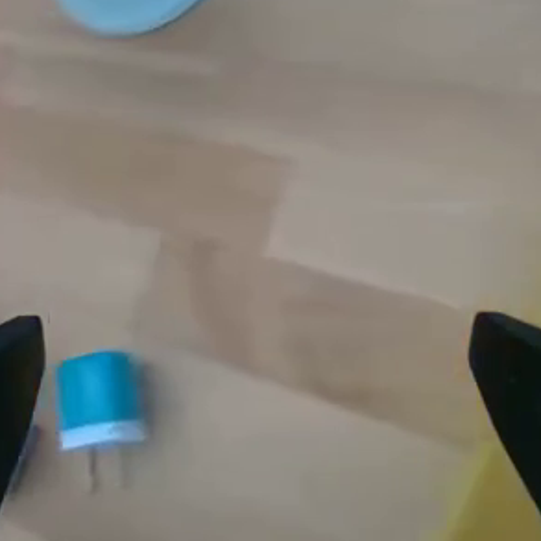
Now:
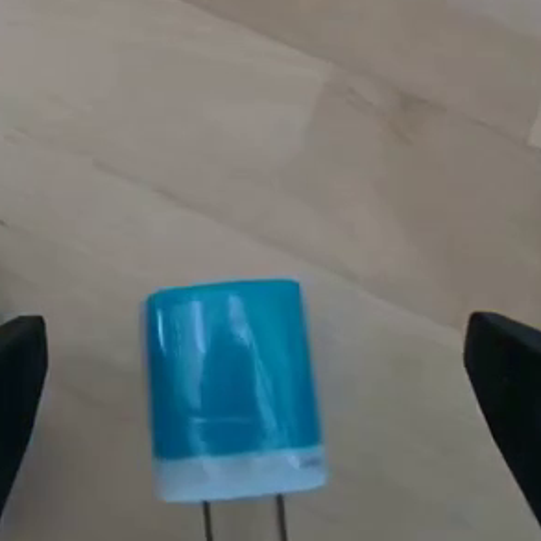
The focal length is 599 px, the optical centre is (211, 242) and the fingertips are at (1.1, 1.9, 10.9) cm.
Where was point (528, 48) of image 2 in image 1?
[260, 201]
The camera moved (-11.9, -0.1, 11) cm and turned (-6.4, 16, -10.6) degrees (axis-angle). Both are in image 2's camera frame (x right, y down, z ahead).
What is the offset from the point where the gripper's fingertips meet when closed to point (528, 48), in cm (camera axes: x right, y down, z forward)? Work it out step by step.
Match in image 1: (260, 201)
Lens distortion: small
Without the rotation = (260, 201) rotated by (6.4, -16, 10.6) degrees = (105, 126)
Shift in x = 105 - 528 = -423 px
Pixels from centre = 105 - 211 = -106 px
Depth = (focal length * move right - pixels from centre * move ahead) / shift = (599 * (-11.9) - (-106) * 11) / (-423) = (-7128.1 - (-1166)) / (-423) = -5962.1 / (-423) = 14.1 cm
Right of the camera = (x - centre x) * depth / focal length = (528 - 211) * 14.1 / 599 = 7.5 cm
Down from the camera = (y - centre y) * depth / focal length = (48 - 242) * 14.1 / 599 = -4.6 cm
Offset = (right, down, depth) - fingertips = (7.5, -4.6, 14.1) - (1.1, 1.9, 10.9) = (6.4, -6.5, 3.2) cm
If I closed now, would that point be between the fingertips? no
